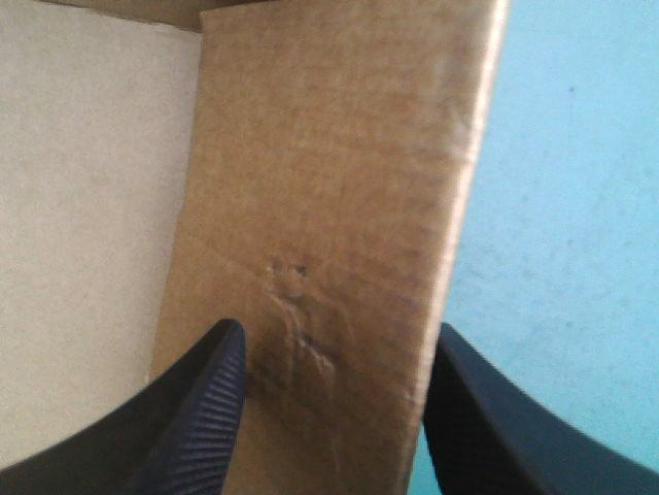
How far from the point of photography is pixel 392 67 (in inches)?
3.78

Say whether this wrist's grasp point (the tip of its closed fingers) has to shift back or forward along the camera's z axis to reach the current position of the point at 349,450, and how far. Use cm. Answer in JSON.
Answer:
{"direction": "back", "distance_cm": 2.1}

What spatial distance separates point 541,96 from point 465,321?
87mm

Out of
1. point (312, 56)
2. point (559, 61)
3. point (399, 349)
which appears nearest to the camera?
point (399, 349)

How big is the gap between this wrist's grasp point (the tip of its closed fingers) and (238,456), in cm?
3.9

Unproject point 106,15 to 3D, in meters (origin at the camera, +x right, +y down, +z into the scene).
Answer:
(-0.076, -0.071, 0.176)

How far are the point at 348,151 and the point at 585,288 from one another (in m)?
0.135

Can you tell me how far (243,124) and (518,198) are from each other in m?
0.107

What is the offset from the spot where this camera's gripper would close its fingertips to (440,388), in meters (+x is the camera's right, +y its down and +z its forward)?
(0.021, 0.001, -0.019)

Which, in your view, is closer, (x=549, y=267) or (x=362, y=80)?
(x=362, y=80)

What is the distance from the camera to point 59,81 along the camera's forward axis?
178 millimetres

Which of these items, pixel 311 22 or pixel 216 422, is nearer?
pixel 216 422

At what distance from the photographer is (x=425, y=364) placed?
0.295 feet

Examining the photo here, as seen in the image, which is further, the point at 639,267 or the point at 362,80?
the point at 639,267

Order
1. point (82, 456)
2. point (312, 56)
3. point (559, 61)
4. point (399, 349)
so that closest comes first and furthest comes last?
point (82, 456), point (399, 349), point (312, 56), point (559, 61)

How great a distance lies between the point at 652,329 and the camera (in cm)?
19.7

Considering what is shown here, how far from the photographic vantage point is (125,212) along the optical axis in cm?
18.6

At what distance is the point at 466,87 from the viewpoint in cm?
8.4

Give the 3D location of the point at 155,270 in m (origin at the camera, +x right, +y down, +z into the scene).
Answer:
(-0.064, 0.017, 0.189)

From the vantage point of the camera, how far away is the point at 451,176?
8.5 centimetres

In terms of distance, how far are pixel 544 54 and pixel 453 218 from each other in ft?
0.413

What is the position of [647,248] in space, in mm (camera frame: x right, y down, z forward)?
(120, 9, 193)

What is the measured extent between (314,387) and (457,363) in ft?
0.104

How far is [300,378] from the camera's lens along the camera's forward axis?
11.4 centimetres

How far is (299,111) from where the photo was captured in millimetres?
119

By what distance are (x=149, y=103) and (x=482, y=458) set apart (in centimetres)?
15.5

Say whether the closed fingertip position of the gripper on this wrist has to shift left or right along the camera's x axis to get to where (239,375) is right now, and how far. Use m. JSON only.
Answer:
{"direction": "left", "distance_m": 0.021}
